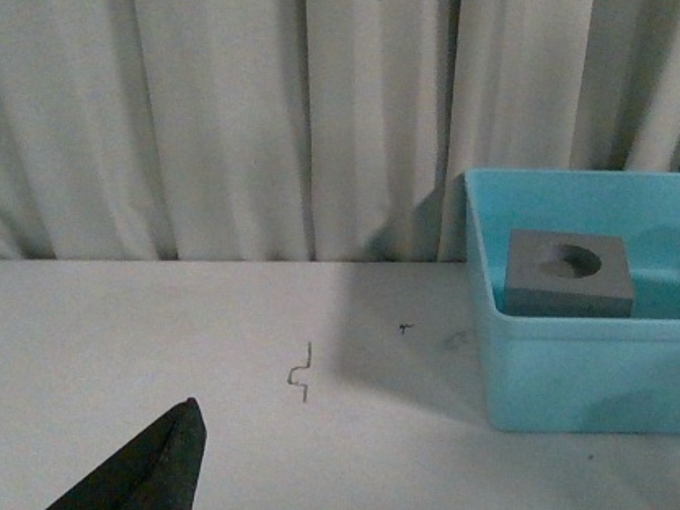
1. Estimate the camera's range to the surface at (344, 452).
438 millimetres
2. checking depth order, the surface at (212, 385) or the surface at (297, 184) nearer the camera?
the surface at (212, 385)
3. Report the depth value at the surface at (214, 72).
549 millimetres
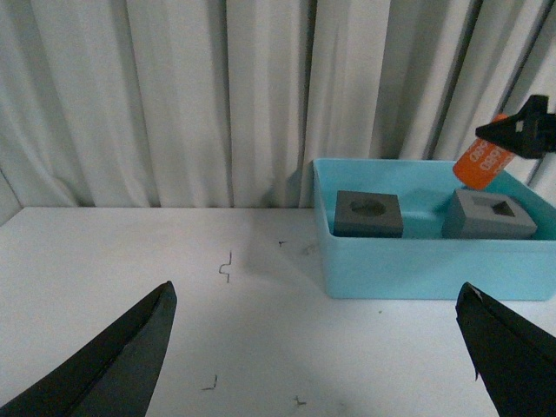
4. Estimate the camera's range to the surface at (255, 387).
349 millimetres
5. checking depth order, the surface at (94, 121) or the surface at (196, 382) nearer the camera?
the surface at (196, 382)
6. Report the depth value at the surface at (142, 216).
615 millimetres
